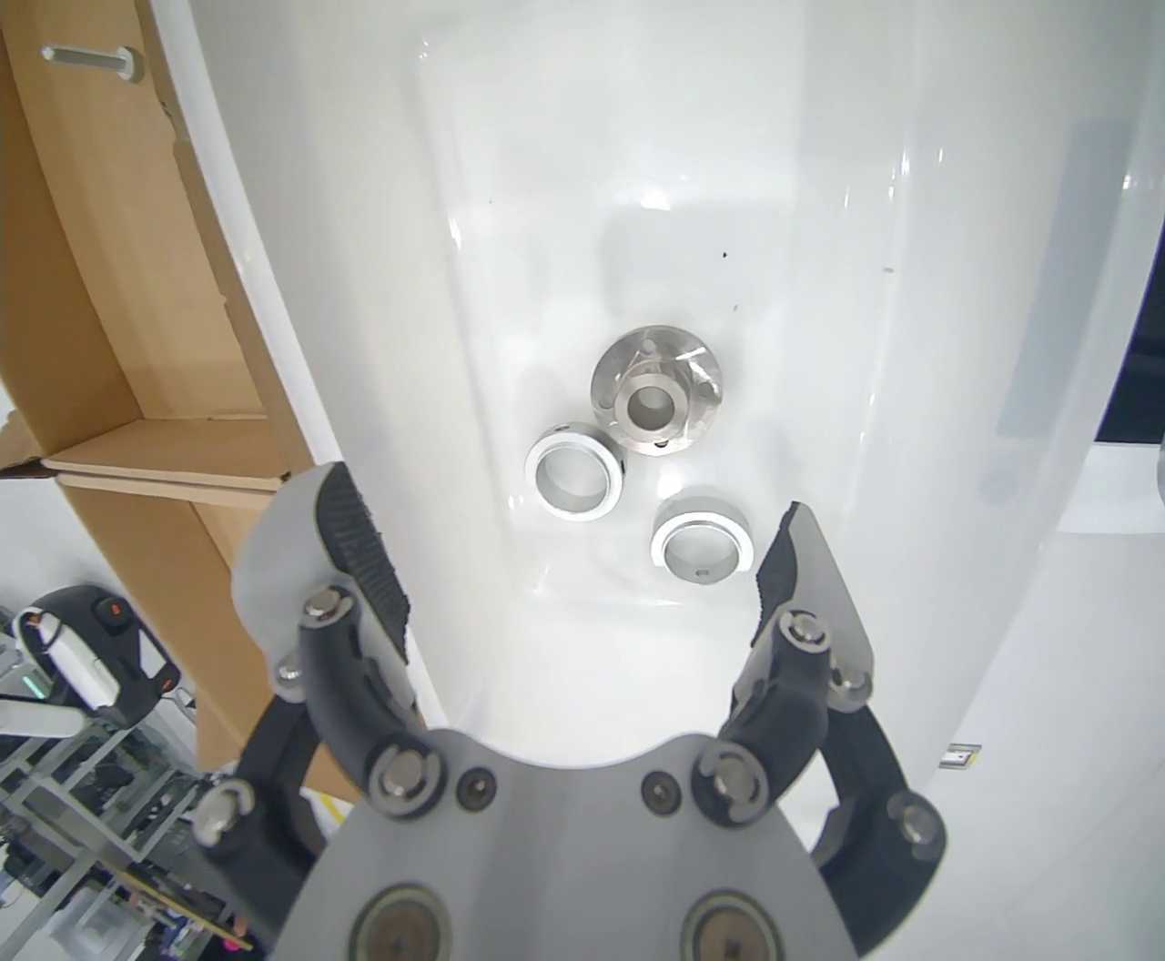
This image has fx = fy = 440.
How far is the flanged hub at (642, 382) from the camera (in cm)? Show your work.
Real size ≈ 5.3 cm
Opposite edges: (600, 361), (713, 417)
Apparent size = √((713 - 600)² + (417 - 361)²) = 126 px
Depth = focal length · real size / apparent size = 440 · 5.3 / 126 = 18.5 cm
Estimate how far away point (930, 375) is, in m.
0.163
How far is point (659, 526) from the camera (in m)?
0.215
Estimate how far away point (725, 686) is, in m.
0.272
